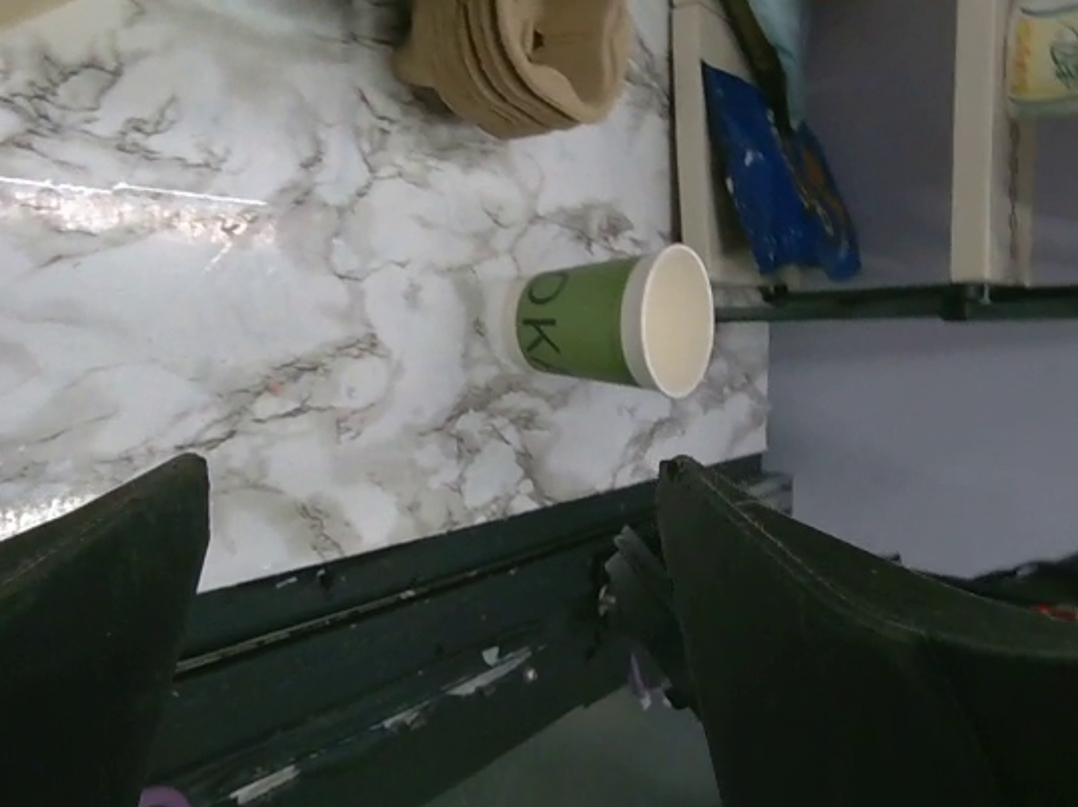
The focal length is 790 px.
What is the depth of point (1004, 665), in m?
0.052
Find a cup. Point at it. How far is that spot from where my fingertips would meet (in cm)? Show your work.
Where the fingertips would meet: pixel (432, 467), depth ≈ 14.9 cm
Cup: pixel (632, 319), depth ≈ 42.7 cm
Ahead = object depth - fingertip depth = 42.7 - 14.9 = 27.8 cm
Right of the fingertips ≈ 9.7 cm
Down from the fingertips ≈ -4.5 cm
Straight-line distance = √(ahead² + right² + down²) = √(27.8² + 9.7² + (-4.5)²) = 29.8 cm
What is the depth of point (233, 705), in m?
0.369
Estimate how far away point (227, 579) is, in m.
0.363
